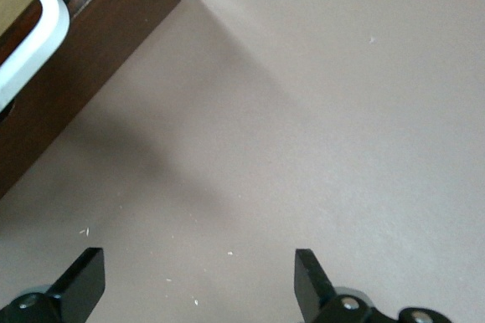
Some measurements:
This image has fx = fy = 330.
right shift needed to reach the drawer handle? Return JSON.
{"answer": false}
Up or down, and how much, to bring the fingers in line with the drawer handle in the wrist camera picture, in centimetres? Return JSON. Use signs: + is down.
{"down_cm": -11.0}
